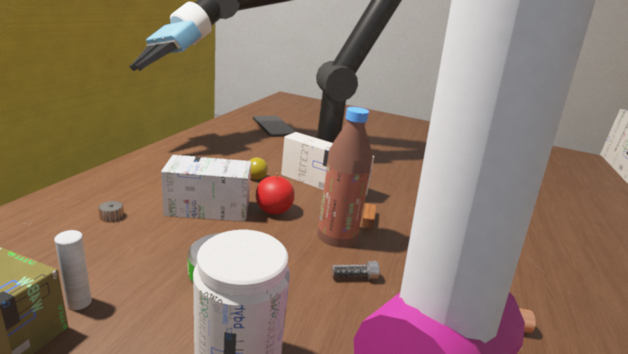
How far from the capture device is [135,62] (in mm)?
755

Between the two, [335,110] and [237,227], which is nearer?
[237,227]

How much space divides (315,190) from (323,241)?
17.6 centimetres

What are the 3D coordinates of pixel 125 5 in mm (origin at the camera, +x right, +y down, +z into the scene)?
(-514, -466, 1092)

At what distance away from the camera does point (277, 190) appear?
2.110 ft

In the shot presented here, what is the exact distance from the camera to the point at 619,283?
1.990 feet

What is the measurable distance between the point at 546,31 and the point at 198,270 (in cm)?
29.4

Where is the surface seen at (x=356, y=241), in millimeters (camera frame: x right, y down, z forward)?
(66, 100, 625)

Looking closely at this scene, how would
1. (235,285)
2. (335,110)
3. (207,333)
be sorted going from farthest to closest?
(335,110), (207,333), (235,285)

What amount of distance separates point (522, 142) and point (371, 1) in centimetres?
67.1

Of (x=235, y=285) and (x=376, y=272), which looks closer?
(x=235, y=285)

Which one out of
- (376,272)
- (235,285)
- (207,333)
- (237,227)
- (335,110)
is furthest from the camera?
(335,110)

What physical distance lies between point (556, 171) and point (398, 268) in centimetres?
70.4

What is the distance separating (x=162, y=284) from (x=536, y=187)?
1.396 ft

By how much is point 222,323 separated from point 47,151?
0.886 m

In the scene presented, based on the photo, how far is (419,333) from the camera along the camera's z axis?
0.269 meters

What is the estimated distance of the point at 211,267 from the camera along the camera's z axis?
0.324 metres

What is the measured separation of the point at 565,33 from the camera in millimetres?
204

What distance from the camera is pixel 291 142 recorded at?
78.4 centimetres

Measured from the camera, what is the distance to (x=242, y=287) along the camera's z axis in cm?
31.4

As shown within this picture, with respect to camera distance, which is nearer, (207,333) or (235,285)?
(235,285)

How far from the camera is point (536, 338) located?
480mm

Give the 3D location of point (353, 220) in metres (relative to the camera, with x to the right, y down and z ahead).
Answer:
(0.059, 0.065, 0.594)
